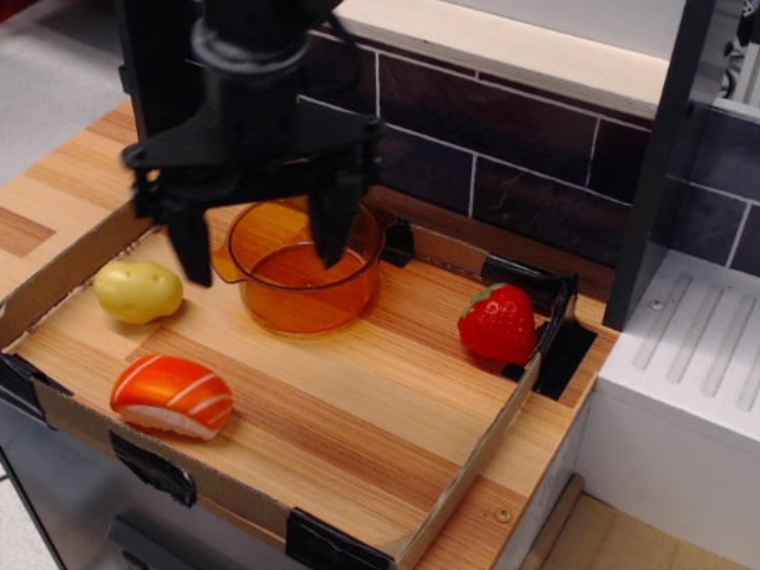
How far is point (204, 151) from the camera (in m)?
0.321
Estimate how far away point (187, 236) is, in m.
0.338
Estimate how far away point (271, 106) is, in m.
0.305
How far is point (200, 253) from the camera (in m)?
0.347
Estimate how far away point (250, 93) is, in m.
0.298
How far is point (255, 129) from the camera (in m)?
0.311
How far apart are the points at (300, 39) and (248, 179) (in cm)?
6.7
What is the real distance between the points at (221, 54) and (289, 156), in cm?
5.1
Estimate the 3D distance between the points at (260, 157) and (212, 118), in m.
0.030
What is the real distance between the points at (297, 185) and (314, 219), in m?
0.039
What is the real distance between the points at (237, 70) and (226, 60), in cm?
0.5
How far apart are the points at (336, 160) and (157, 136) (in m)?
0.070
